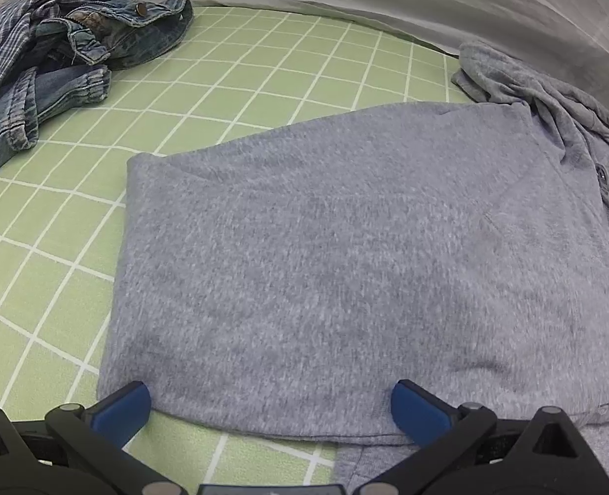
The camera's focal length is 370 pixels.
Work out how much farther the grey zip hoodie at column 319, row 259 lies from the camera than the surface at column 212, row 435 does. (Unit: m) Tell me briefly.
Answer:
By about 0.038 metres.
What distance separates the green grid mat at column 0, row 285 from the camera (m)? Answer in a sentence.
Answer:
The depth is 0.164 metres.
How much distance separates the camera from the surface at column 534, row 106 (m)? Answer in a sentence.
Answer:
I'd say 0.268 metres.
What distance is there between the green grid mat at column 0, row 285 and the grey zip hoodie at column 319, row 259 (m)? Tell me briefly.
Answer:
Estimated: 0.189 metres.
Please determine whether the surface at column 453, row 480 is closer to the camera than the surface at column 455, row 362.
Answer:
Yes.
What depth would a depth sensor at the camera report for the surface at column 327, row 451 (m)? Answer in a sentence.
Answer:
The surface at column 327, row 451 sits about 0.133 metres away.
